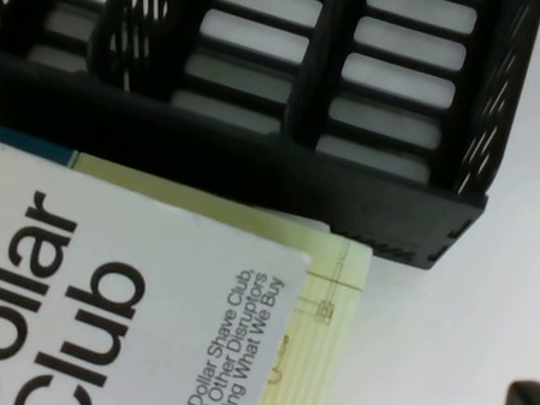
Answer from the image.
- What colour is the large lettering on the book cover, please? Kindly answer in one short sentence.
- The large lettering is black.
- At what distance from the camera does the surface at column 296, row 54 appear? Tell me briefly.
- I'd say 39.9 cm.
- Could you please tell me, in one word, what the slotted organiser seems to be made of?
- Plastic
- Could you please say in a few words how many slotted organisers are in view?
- Just one organiser
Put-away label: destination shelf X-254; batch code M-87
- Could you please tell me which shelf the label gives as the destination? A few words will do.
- Shelf X-254
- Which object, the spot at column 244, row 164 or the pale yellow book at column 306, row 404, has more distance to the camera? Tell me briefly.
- The spot at column 244, row 164, by depth.
